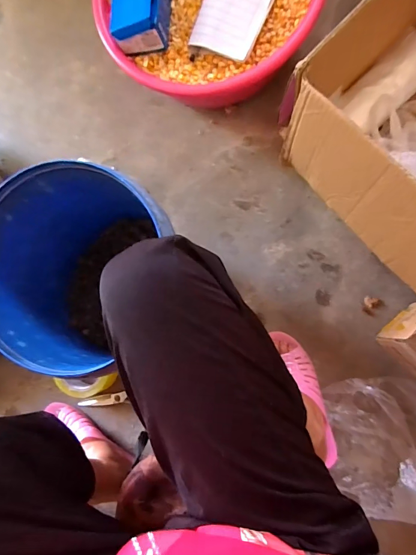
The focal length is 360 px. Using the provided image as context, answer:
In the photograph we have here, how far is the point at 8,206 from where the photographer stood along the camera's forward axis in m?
0.481

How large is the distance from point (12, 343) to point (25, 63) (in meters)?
0.647

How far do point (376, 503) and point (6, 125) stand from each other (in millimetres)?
1004

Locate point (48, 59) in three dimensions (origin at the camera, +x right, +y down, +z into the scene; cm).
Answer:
(-33.0, -44.6, 78.4)

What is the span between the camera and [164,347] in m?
0.281

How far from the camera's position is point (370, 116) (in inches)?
22.50

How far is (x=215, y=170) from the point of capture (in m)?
0.688

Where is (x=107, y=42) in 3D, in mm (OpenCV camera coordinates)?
(-158, -364, 598)

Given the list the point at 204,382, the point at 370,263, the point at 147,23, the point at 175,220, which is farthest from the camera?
the point at 175,220

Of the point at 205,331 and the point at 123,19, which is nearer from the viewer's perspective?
the point at 205,331

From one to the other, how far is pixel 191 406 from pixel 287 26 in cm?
59.3

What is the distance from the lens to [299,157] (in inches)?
22.16

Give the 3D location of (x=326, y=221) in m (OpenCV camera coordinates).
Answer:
(0.208, -0.094, 0.639)

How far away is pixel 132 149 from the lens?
721 millimetres

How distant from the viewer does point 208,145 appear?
2.278 ft

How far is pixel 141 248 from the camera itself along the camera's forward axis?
1.029 feet

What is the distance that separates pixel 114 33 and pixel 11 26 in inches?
15.59

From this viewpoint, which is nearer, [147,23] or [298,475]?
[298,475]

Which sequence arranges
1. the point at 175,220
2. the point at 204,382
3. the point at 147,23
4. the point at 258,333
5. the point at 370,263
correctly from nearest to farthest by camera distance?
the point at 204,382 → the point at 258,333 → the point at 147,23 → the point at 370,263 → the point at 175,220

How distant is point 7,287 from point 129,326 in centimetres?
31.5

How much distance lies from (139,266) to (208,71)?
442 millimetres

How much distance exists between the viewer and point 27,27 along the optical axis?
80.1 centimetres

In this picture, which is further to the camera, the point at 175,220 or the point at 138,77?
the point at 175,220
